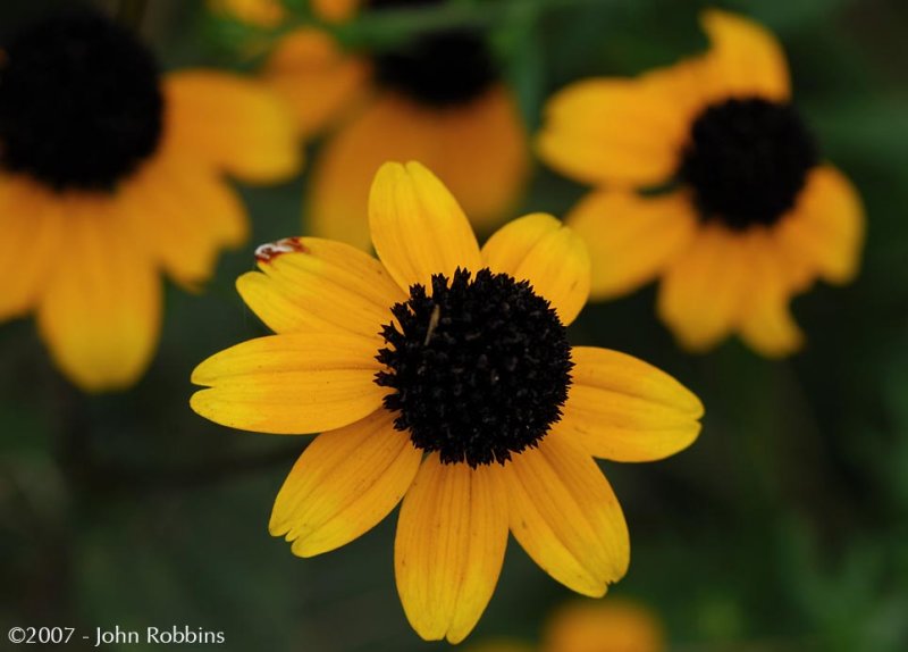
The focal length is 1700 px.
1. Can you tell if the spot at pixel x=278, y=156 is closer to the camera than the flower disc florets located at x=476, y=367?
Nope.
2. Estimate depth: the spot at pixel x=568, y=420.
Close to 14.8 cm.
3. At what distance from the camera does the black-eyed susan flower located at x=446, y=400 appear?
It's 13.9 cm away.
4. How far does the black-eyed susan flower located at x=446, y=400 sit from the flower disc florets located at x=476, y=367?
Somewhere around 0.4 cm.
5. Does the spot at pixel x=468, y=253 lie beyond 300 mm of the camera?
Nope.
